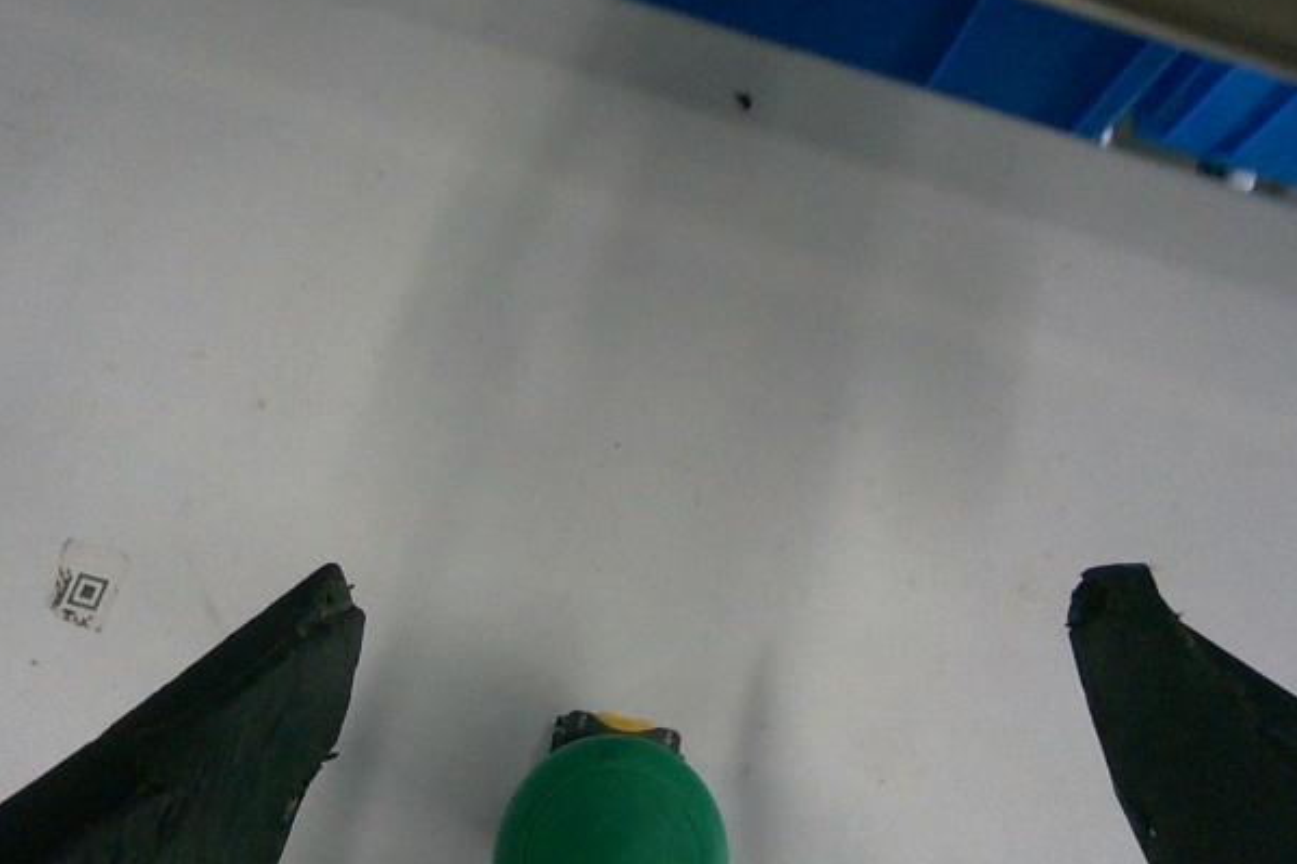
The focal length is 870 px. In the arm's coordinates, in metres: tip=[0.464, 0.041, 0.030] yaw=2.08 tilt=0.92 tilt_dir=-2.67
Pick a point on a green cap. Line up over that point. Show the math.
Green cap: pixel (611, 843)
Spot straight below the gripper: (641, 680)
Error right in the picture ≈ -0.009 m
Error up in the picture ≈ -0.031 m
Picture right, in the arm's axes = (cos(yaw), sin(yaw)) = (cos(2.08), sin(2.08)) = (-0.487, 0.873)
Picture up, in the arm's axes = (-sin(yaw), cos(yaw)) = (-0.873, -0.487)
Move = error right × picture right + error up × picture up = -0.009 × (-0.487, 0.873) + (-0.031) × (-0.873, -0.487) = (0.031, 0.007) m
New position = tip + move = (0.464, 0.041) + (0.031, 0.007) = (0.495, 0.048) m
Distance to move = √(0.031² + 0.007²) = 0.032 m
Already lined up (within 0.02 m)? 0.032 ≥ 0.02, so no
